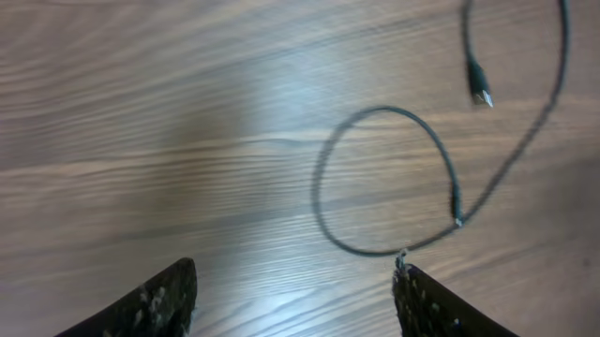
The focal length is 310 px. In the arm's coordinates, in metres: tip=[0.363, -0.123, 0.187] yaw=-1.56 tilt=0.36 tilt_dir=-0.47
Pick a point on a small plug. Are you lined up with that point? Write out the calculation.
Small plug: pixel (478, 83)
Going straight down, the gripper lands at: (264, 176)
Gap right in the image ~ 0.216 m
Gap up in the image ~ 0.091 m
Image right, in the arm's axes = (cos(yaw), sin(yaw)) = (cos(-1.56), sin(-1.56)) = (0.011, -1.000)
Image up, in the arm's axes = (-sin(yaw), cos(yaw)) = (1.000, 0.011)
Move = gap right * image right + gap up * image up = 0.216 * (0.011, -1.000) + 0.091 * (1.000, 0.011) = (0.093, -0.215) m
Goal = tip + move = (0.363, -0.123) + (0.093, -0.215) = (0.456, -0.338) m
Distance to move = sqrt(0.093**2 + (-0.215)**2) = 0.234 m
Lined up (within 0.02 m)? 0.234 >= 0.02, so no
